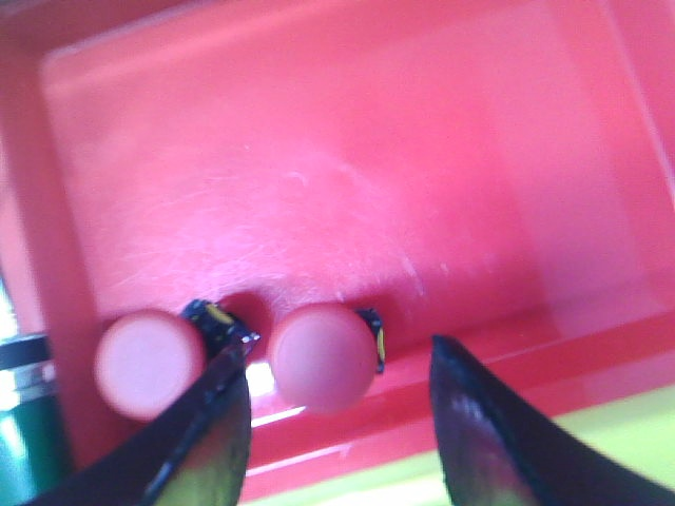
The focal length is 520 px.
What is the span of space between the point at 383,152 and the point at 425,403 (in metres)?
0.120

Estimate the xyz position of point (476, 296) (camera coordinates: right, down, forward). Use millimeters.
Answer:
(67, 26, 246)

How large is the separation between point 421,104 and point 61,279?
194 mm

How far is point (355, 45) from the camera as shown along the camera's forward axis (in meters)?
0.262

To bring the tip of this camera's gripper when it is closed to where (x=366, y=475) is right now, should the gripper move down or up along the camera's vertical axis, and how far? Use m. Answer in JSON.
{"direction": "down", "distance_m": 0.067}

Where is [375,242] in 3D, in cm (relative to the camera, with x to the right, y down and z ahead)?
(2.0, 0.1, 25.3)

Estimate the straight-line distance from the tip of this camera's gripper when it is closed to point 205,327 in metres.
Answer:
0.119

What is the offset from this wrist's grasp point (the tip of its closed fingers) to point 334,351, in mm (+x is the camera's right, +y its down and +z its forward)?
(-3, 5, 58)

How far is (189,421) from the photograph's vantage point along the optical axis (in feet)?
0.269

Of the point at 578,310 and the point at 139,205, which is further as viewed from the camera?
the point at 139,205

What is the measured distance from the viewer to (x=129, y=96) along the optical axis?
0.892 ft

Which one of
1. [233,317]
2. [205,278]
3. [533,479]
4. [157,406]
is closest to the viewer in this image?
[533,479]

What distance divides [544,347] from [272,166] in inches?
6.14

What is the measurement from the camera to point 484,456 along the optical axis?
0.278ft

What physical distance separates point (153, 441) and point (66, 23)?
9.87 inches

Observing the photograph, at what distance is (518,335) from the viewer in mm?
242

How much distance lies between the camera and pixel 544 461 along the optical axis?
0.069m

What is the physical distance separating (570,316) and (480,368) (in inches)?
6.49

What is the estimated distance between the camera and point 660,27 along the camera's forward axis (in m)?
0.230

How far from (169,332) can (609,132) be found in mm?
214

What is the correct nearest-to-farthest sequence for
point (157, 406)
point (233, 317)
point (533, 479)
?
point (533, 479), point (157, 406), point (233, 317)

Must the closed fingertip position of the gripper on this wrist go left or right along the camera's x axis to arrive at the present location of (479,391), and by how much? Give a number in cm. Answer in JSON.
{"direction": "right", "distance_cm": 2.2}

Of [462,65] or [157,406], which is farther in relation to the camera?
[462,65]

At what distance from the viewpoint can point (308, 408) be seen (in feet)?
0.574

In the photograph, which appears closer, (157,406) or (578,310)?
(157,406)

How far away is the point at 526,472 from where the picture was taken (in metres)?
0.067

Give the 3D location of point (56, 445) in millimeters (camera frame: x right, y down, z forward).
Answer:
(-108, 80, 204)
